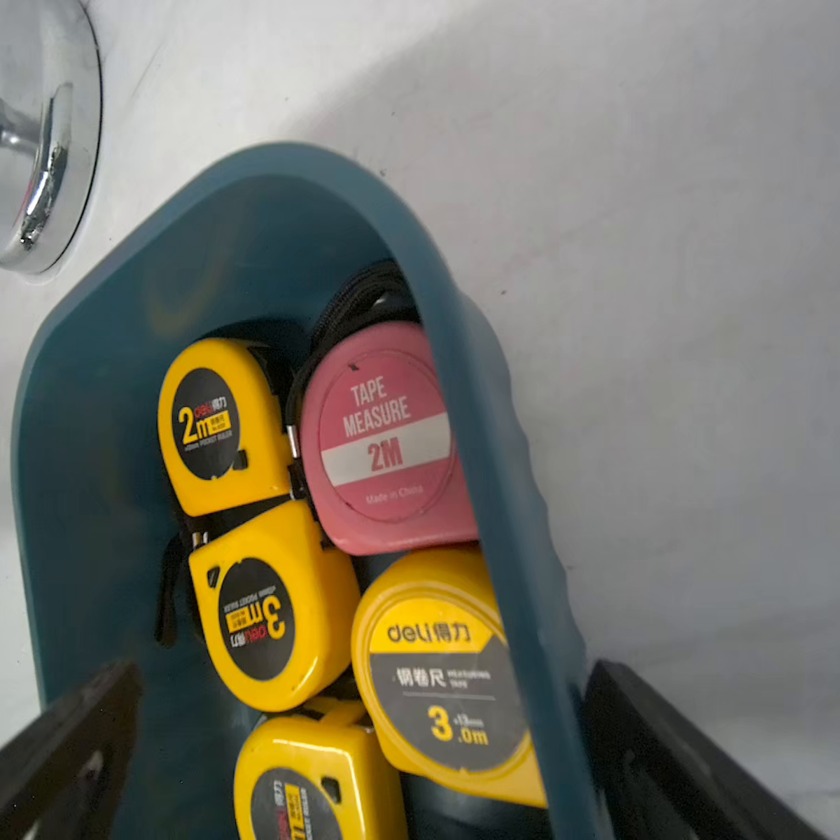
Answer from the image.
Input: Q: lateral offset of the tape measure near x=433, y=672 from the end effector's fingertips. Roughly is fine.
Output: right 16 millimeters
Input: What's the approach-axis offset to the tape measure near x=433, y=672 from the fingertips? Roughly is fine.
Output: approximately 12 millimeters
